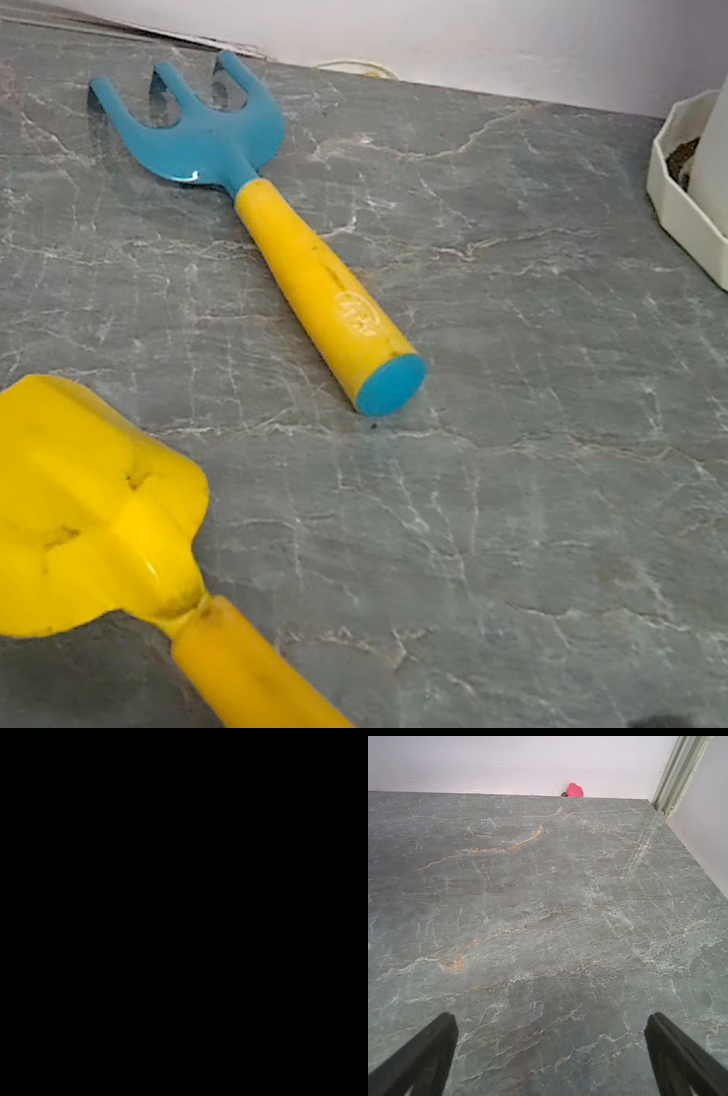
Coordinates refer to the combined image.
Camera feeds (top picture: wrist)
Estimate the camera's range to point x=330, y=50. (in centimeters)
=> The depth is 43.4 centimeters.
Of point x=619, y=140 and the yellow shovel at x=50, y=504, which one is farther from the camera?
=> Point x=619, y=140 is more distant.
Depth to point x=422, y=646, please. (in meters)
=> Roughly 0.217 meters from the viewpoint.
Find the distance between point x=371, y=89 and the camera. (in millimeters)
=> The camera is 404 millimeters from point x=371, y=89.
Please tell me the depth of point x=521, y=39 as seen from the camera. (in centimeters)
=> It's 43.0 centimeters away.
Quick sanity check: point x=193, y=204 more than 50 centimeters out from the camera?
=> no
